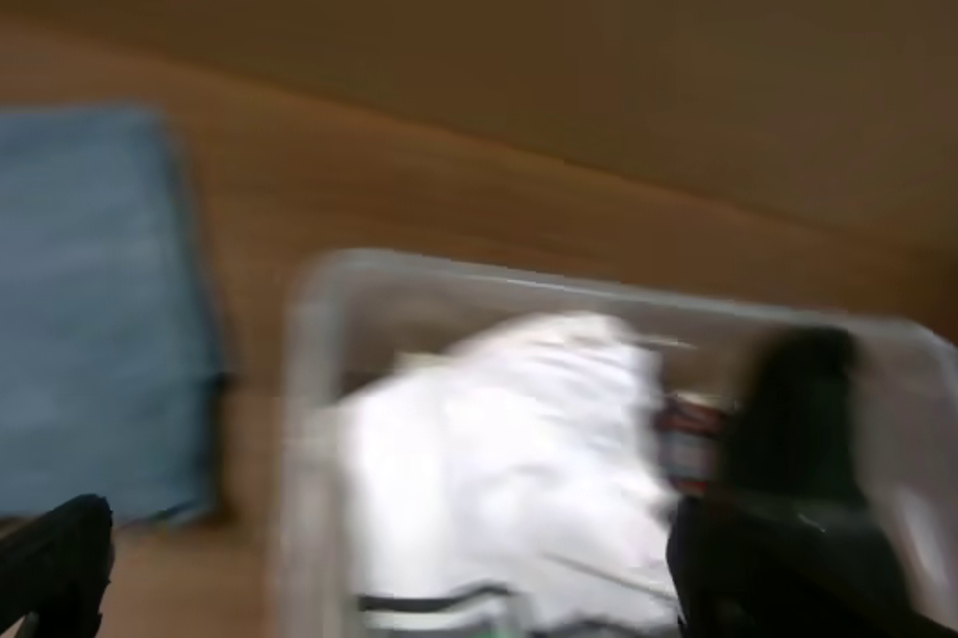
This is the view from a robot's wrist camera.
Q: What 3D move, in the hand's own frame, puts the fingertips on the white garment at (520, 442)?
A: Right 2.3 inches, then down 3.9 inches, then forward 5.8 inches
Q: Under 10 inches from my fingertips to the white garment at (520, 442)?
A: Yep
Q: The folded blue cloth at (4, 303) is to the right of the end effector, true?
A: Nope
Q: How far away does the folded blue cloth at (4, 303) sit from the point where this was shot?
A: 11.6 inches
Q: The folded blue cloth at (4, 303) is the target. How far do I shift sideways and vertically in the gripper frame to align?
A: Left 7.9 inches, then down 2.0 inches
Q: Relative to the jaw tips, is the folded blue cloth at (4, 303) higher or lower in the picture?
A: Higher
